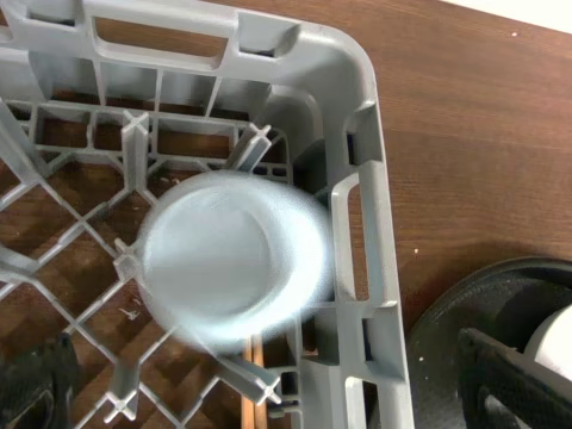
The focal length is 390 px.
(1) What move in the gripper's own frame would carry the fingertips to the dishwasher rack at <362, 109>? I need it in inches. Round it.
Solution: 2 in right, 1 in up, 5 in forward
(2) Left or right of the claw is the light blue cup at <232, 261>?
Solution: left
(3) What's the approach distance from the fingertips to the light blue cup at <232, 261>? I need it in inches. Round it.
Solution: about 2 in
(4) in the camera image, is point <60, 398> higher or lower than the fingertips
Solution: lower
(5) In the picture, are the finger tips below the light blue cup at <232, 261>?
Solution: yes
